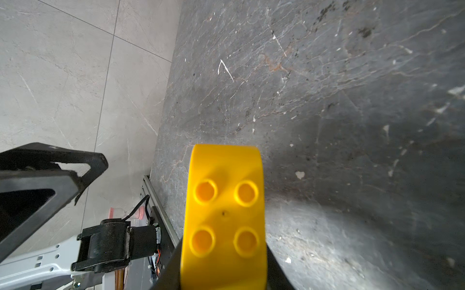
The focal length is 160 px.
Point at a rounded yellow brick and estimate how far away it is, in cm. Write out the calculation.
Position in the image: (246, 191)
Edges: (238, 203), (254, 183)
Size in pixels = sqrt((254 - 238)**2 + (203 - 183)**2) = 26 px
Physical size ~ 1.0 cm
Distance = focal length * physical size / size in pixels = 160 * 1.0 / 26 = 6.2 cm
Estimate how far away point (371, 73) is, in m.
0.115
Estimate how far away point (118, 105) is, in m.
0.574
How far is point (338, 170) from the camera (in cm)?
12.3
